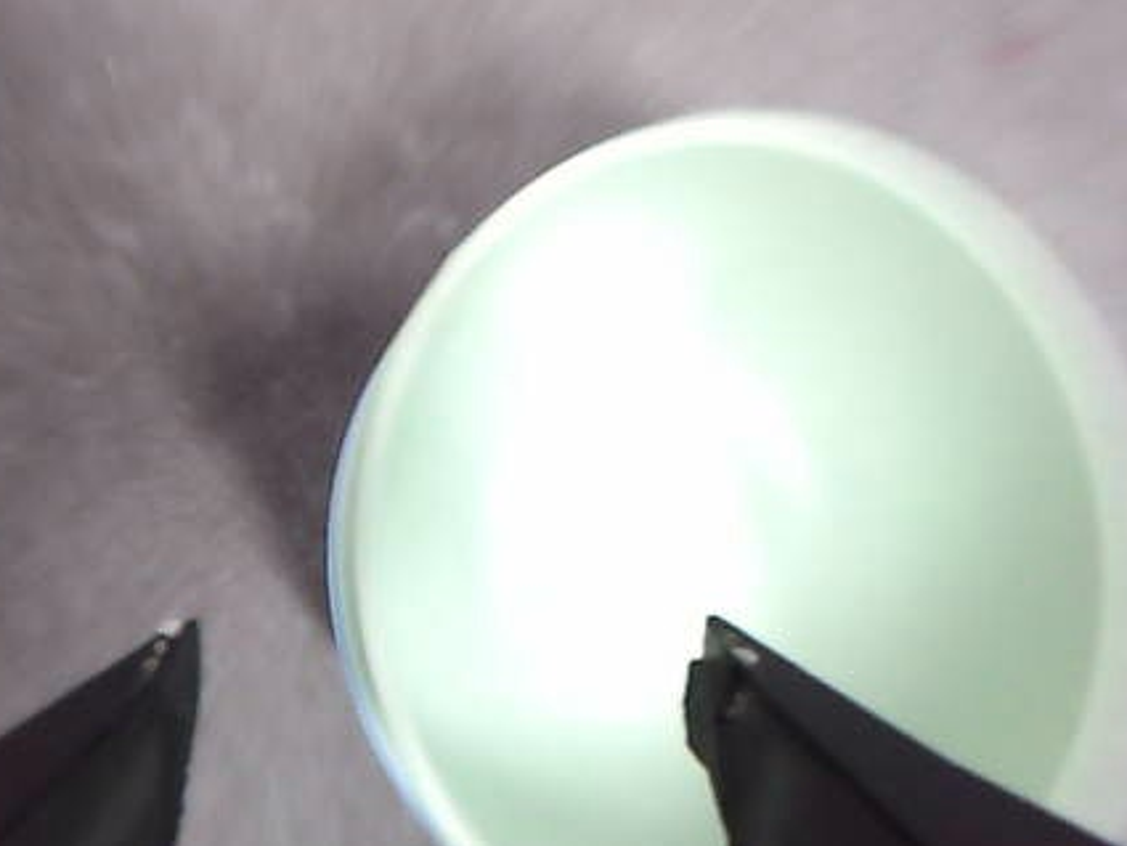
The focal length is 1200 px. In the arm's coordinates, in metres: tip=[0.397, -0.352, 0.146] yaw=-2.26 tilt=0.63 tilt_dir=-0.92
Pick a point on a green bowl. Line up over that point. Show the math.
Green bowl: at (751, 369)
Where the gripper would land: (379, 687)
Offset right in the image ~ 0.085 m
Offset up in the image ~ 0.070 m
Image right, in the arm's axes = (cos(yaw), sin(yaw)) = (cos(-2.26), sin(-2.26)) = (-0.636, -0.772)
Image up, in the arm's axes = (-sin(yaw), cos(yaw)) = (0.772, -0.636)
Move = offset right * image right + offset up * image up = 0.085 * (-0.636, -0.772) + 0.070 * (0.772, -0.636) = (0.000, -0.110) m
Goal = tip + move = (0.397, -0.352) + (0.000, -0.110) = (0.397, -0.462) m
Length of the move = sqrt(0.000**2 + (-0.110)**2) = 0.110 m
Lined up before the move (within 0.02 m)? 0.110 >= 0.02, so no
